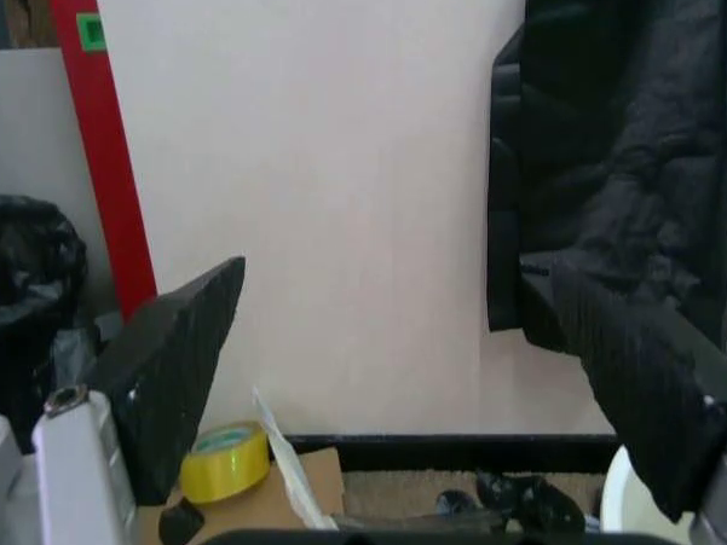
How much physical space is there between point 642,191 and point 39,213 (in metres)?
0.90

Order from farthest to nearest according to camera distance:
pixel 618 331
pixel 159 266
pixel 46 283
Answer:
1. pixel 46 283
2. pixel 159 266
3. pixel 618 331

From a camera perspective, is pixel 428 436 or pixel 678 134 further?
pixel 428 436

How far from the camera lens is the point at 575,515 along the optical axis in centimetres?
54.6

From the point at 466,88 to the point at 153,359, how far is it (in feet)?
1.45

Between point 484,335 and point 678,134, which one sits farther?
point 484,335

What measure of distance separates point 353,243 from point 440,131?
0.15 m

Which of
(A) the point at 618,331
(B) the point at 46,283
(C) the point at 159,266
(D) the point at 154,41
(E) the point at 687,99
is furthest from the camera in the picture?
(B) the point at 46,283

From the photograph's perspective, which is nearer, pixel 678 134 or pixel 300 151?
pixel 678 134

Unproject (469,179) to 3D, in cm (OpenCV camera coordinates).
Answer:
(13.2, -8.6, 48.2)

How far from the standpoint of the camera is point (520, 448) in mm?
596

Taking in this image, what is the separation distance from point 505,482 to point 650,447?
1.853ft

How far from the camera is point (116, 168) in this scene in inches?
25.13

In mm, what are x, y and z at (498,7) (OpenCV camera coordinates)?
(149, -218, 425)

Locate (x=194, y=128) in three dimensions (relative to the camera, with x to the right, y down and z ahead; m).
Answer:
(-0.208, -0.133, 0.483)

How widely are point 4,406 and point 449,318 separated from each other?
674 mm

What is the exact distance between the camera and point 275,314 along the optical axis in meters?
0.55

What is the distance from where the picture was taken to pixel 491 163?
17.63 inches

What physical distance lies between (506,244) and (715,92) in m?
0.21

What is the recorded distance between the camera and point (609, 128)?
1.301 feet

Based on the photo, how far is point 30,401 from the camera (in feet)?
1.98

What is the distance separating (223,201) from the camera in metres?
0.51

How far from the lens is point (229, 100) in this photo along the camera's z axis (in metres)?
0.47
